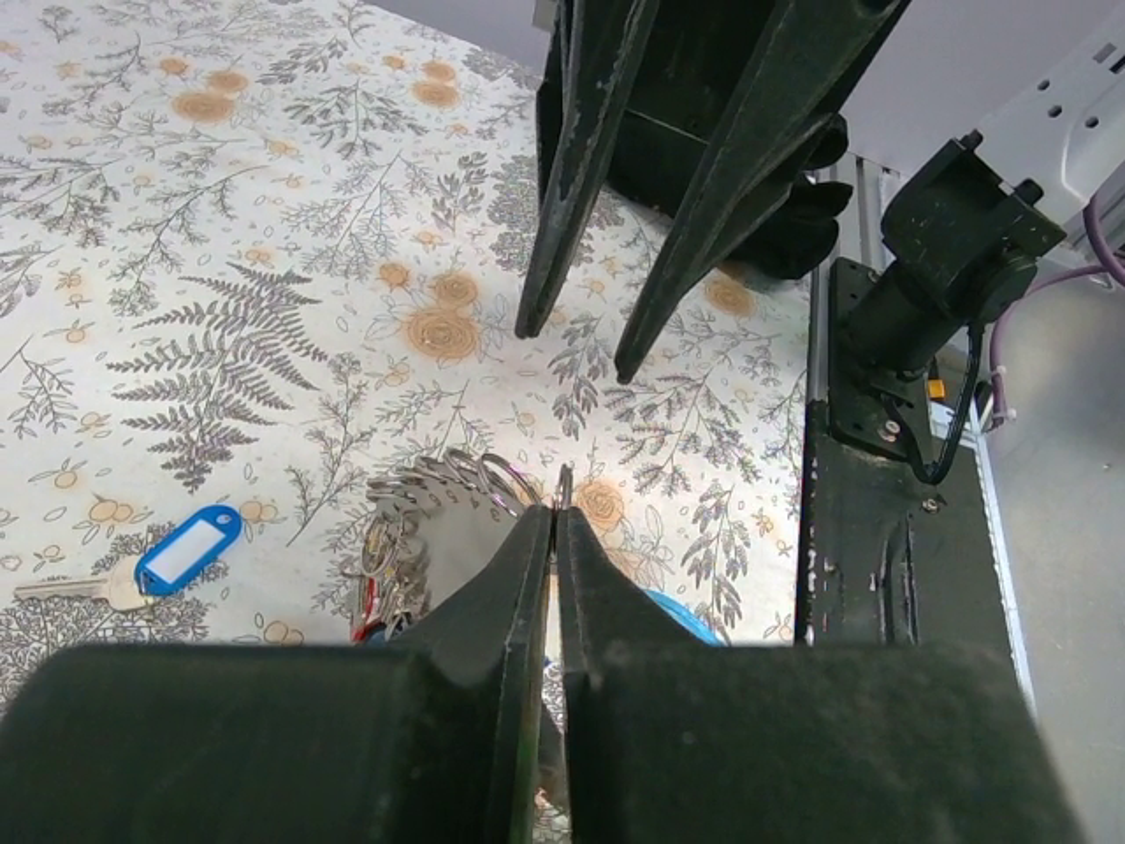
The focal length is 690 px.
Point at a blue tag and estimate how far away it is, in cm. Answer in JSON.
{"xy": [188, 549], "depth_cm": 29.3}
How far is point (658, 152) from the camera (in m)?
0.51
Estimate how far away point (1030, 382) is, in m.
0.53
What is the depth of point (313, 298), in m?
0.40
